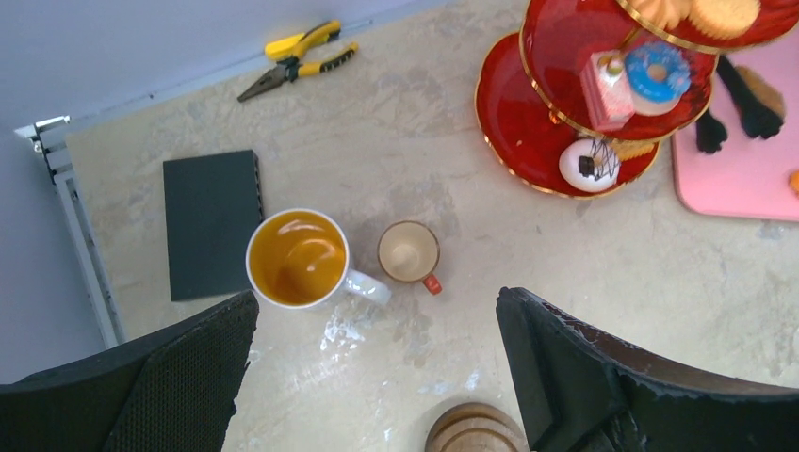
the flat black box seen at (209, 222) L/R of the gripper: left
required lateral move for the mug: left
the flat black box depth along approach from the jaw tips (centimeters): 22.3
